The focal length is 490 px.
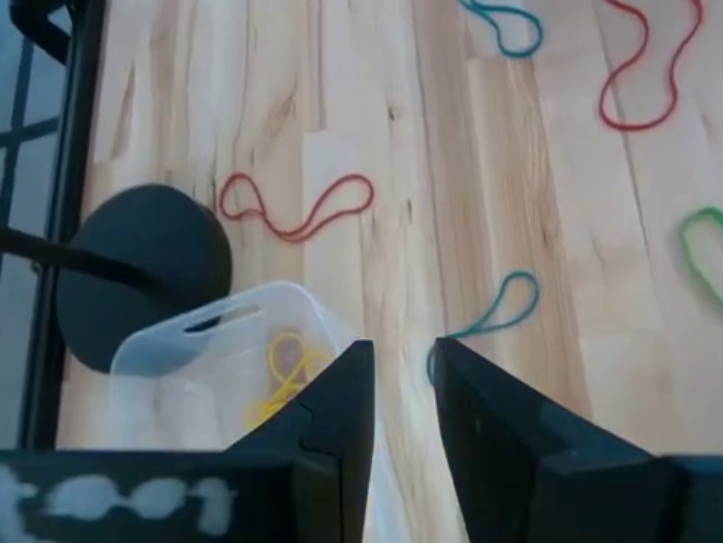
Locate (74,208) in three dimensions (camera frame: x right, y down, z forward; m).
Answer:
(-0.261, -0.057, 0.442)

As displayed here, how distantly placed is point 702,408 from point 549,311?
0.091 meters

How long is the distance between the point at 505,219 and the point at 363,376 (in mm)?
250

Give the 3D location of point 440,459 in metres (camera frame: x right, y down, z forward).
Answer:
(0.047, 0.112, 0.290)

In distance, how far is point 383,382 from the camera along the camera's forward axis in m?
0.313

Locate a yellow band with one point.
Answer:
(280, 370)

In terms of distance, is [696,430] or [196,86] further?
[196,86]

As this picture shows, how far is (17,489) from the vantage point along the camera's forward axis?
0.114 ft

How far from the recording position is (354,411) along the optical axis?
72 mm

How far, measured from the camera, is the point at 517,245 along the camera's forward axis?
1.002 feet

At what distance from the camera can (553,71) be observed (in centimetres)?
32.5

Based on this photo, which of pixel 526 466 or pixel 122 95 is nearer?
pixel 526 466

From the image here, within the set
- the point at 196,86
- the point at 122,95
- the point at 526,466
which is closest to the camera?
the point at 526,466

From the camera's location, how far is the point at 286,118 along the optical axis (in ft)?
1.287

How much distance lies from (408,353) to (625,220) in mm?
153

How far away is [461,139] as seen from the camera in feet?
1.102

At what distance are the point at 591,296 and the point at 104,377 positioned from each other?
1.201 ft

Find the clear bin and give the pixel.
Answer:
(232, 355)

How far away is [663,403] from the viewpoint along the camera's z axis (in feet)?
0.847
